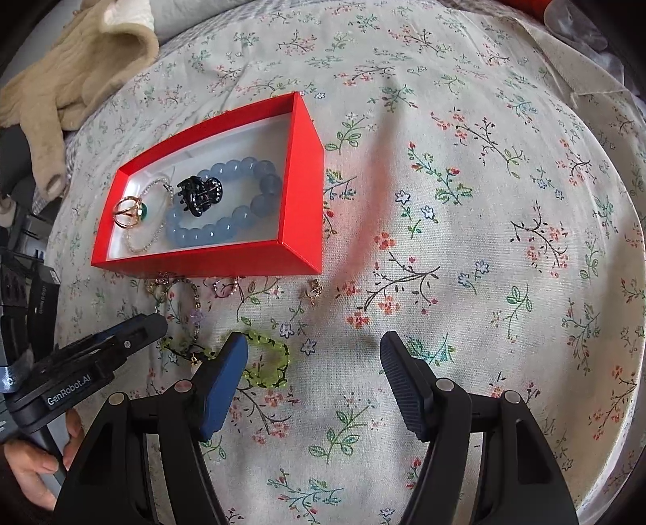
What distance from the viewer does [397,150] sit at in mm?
148

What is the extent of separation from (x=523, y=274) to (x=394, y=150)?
0.388 feet

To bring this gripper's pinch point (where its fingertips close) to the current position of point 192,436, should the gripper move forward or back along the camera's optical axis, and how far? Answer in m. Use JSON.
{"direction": "back", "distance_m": 0.075}

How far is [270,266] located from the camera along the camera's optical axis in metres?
0.127

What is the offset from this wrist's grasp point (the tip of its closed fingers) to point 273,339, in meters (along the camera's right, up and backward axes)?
(-0.027, -0.004, -0.018)

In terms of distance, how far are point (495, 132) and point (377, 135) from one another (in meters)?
0.102

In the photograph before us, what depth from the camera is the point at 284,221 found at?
94 millimetres

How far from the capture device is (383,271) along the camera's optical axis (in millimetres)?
137

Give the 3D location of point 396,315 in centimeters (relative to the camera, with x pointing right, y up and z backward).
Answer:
(4.5, -2.4, -13.1)

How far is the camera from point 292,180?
10.3 cm

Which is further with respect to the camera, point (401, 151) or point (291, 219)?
point (401, 151)

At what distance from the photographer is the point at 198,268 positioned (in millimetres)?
139

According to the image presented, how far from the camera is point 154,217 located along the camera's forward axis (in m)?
0.153

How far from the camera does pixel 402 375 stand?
0.283 ft

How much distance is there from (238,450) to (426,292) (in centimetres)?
15.4

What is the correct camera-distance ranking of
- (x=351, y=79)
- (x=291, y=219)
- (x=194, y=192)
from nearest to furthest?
(x=291, y=219)
(x=194, y=192)
(x=351, y=79)

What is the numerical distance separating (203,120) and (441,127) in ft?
0.769

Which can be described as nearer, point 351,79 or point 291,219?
point 291,219

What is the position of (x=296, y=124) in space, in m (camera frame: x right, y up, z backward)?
(-0.010, 0.075, -0.109)

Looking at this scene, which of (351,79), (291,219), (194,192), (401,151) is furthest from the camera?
(351,79)

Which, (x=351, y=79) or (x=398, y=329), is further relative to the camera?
(x=351, y=79)

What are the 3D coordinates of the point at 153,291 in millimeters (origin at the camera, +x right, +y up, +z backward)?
(-145, -17, -187)

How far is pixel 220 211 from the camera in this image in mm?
127

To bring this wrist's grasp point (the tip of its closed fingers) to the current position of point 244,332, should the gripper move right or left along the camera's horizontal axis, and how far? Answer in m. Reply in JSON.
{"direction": "left", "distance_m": 0.046}

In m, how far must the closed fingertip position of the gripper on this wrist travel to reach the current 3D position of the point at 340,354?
0.016

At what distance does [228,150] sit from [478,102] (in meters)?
0.210

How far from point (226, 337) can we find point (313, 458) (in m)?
0.094
